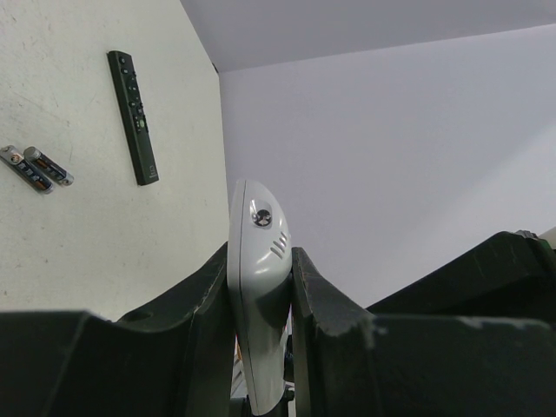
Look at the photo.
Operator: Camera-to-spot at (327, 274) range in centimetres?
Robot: The camera is 82.7 centimetres from the spot at (327, 274).
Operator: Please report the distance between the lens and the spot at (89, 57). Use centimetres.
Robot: Its depth is about 33.6 centimetres.
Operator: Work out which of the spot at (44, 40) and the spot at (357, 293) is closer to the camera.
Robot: The spot at (44, 40) is nearer.
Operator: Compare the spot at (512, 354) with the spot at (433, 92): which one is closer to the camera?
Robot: The spot at (512, 354), it seems.
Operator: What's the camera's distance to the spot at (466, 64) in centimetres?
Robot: The camera is 86.7 centimetres from the spot at (466, 64).
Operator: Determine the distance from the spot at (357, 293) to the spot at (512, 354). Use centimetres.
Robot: Best guess: 81.9 centimetres.
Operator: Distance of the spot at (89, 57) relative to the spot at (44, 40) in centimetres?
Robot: Around 6.0 centimetres.
